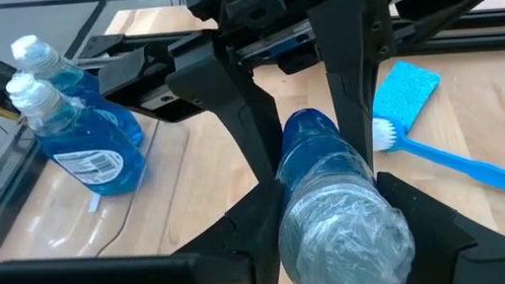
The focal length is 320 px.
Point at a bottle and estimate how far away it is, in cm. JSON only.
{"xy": [49, 66], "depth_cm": 29.3}
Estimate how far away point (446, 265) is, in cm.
6.2
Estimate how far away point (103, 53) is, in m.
0.51
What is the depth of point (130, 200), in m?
0.38
